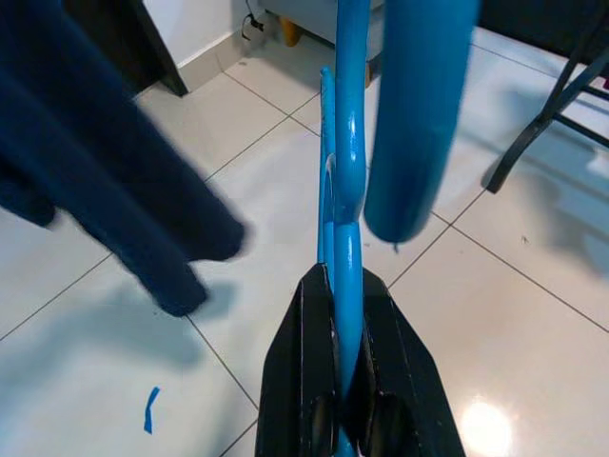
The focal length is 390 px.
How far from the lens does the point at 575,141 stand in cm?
93.4

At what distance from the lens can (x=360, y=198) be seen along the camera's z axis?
73 mm

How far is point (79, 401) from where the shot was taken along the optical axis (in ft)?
2.628

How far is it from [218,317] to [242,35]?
0.907m

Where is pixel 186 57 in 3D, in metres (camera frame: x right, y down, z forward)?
(-0.357, -0.512, 1.178)

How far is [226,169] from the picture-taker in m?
1.036

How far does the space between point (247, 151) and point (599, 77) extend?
0.925 metres

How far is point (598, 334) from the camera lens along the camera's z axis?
72.7 cm

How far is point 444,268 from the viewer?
32.76 inches

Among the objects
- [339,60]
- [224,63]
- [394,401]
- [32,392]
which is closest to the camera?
[394,401]

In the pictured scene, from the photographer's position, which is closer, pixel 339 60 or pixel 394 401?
pixel 394 401

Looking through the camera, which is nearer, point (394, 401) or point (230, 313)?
point (394, 401)

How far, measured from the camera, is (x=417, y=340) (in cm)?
7.3

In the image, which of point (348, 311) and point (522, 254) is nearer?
point (348, 311)

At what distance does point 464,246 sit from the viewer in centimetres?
85.2

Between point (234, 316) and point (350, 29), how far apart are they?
0.809 meters

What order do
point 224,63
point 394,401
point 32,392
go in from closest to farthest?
point 394,401 → point 32,392 → point 224,63

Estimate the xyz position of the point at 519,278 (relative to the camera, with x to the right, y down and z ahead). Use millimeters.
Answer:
(455, 114, 806)

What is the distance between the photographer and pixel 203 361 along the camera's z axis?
2.644 feet

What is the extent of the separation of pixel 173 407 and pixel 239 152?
641 millimetres

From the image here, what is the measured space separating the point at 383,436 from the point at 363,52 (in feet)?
0.258

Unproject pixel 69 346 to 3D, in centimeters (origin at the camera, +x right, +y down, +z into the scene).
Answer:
(-52.3, 27.3, 85.9)

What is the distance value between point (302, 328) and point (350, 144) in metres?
0.037
